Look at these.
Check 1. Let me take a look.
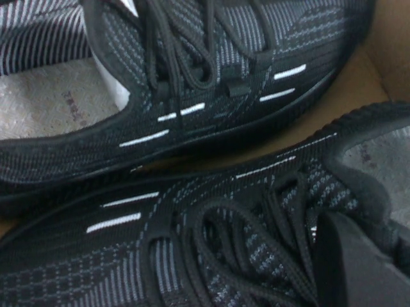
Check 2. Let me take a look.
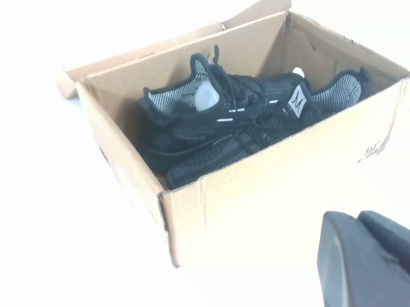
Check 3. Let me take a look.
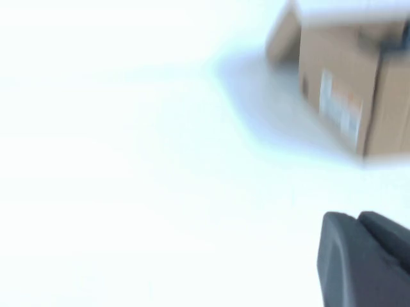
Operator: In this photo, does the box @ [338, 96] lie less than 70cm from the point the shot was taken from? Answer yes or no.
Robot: yes
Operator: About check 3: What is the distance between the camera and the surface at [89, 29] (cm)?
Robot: 65.1
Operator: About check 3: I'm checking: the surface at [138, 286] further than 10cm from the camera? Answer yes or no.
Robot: yes
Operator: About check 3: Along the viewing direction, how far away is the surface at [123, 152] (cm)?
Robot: 45.8
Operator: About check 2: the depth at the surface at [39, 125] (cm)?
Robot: 59.8
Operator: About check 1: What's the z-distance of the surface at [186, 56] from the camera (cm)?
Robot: 17.0
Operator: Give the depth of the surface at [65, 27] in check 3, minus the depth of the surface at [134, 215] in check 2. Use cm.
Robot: 17.7
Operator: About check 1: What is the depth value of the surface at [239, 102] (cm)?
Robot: 20.0
